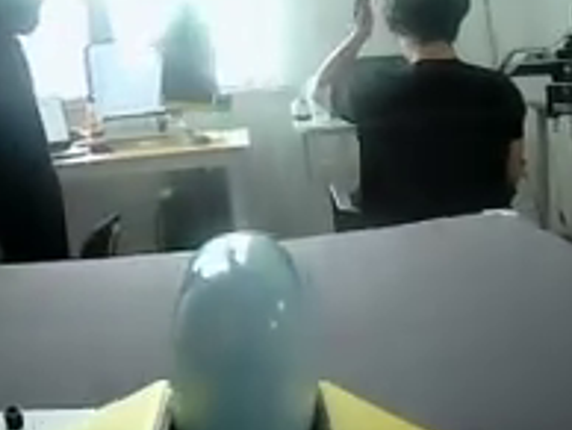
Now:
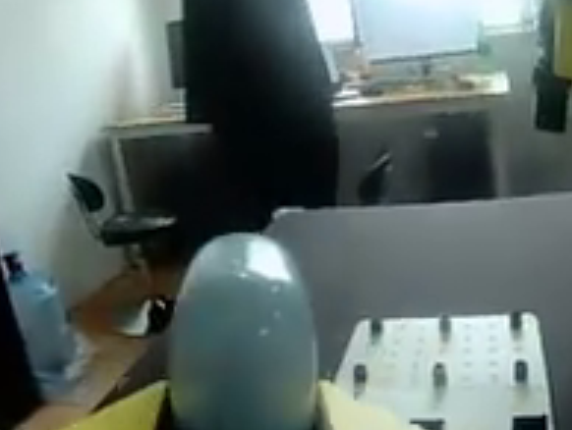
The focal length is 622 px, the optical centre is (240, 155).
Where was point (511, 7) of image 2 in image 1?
[256, 62]
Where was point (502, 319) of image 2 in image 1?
hidden
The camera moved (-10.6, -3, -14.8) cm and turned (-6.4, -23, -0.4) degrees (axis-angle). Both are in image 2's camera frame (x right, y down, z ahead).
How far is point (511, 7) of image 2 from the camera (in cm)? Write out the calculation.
Same point in image 1: (256, 62)
Lens distortion: too large to triangulate
Estimated depth ≈ 260.2 cm
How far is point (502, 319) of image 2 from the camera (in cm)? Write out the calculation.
Same point in image 1: hidden, so can't triangulate
Estimated depth ≈ 47.8 cm
